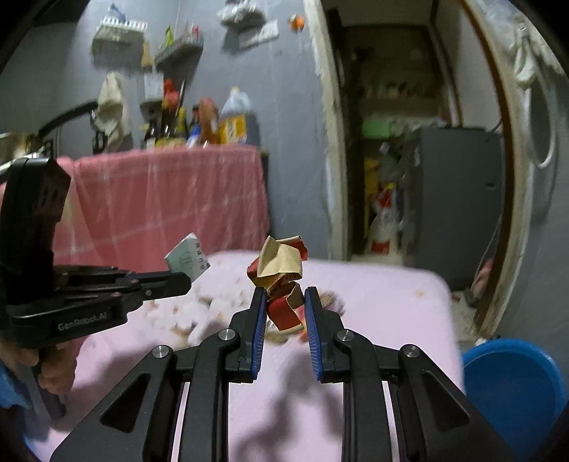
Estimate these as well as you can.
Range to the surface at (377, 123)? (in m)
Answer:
~1.471m
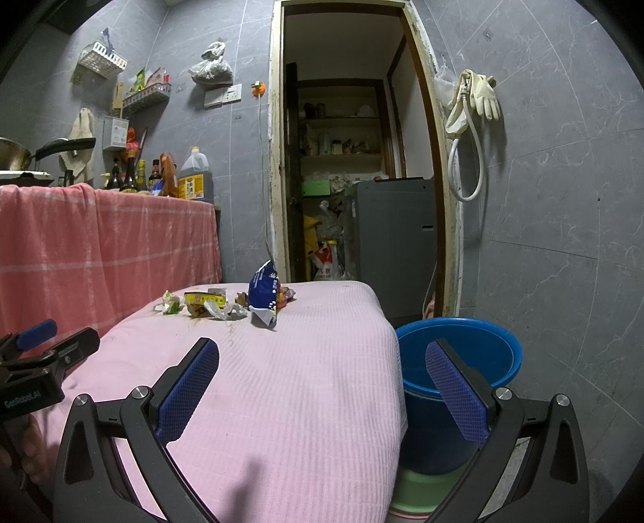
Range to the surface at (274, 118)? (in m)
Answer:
~0.855m
